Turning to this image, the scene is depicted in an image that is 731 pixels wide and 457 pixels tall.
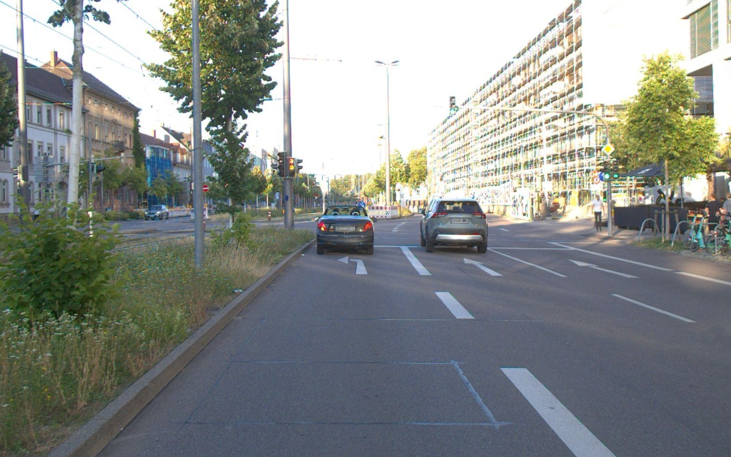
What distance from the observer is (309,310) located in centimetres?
1061

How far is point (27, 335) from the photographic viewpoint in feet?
20.3

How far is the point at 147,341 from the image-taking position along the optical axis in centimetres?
730

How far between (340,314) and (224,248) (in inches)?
280

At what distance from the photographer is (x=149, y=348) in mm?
6951

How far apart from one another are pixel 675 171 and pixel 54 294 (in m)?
24.9

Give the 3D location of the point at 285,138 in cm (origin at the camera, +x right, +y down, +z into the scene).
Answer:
(-359, -386, 3325)

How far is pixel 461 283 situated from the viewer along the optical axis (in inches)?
561

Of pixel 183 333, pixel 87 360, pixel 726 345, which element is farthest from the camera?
pixel 726 345

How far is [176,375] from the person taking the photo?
6.41 meters

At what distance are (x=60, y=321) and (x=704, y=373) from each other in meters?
6.04

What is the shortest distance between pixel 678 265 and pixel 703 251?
16.5 ft

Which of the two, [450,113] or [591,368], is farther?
[450,113]

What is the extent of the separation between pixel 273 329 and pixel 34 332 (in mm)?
3054

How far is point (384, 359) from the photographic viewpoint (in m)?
7.43

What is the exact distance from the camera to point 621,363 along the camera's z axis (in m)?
7.29

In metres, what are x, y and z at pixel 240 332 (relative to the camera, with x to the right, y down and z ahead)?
(-1.48, 1.18, 8.86)

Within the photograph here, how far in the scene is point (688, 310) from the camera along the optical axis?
10991 mm

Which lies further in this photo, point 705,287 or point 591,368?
point 705,287

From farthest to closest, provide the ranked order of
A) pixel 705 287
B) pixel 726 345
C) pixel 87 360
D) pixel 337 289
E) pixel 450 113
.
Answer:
1. pixel 450 113
2. pixel 705 287
3. pixel 337 289
4. pixel 726 345
5. pixel 87 360

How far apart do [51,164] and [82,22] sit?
76158 millimetres

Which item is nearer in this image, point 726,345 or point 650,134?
point 726,345

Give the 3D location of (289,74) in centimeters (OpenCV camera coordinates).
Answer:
(-342, -654, 3310)
